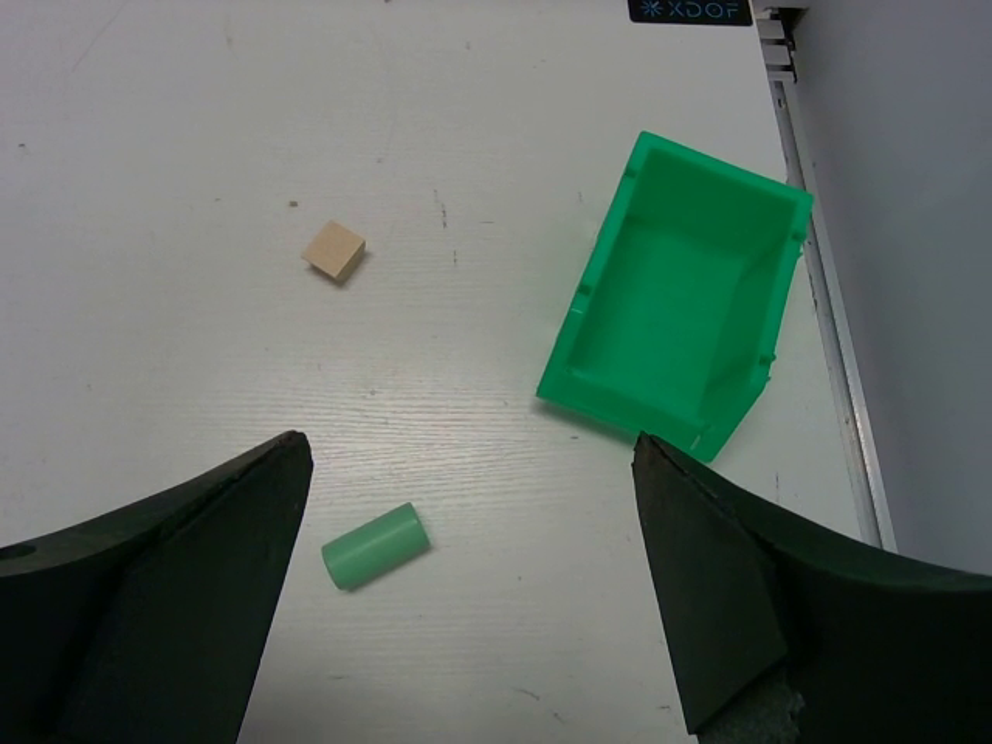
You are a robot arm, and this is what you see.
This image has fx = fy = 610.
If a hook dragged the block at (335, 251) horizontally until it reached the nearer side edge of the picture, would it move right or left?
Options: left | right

left

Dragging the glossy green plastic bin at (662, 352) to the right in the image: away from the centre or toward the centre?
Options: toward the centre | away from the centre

away from the centre

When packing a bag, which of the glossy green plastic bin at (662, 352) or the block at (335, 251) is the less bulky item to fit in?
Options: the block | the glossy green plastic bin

the block

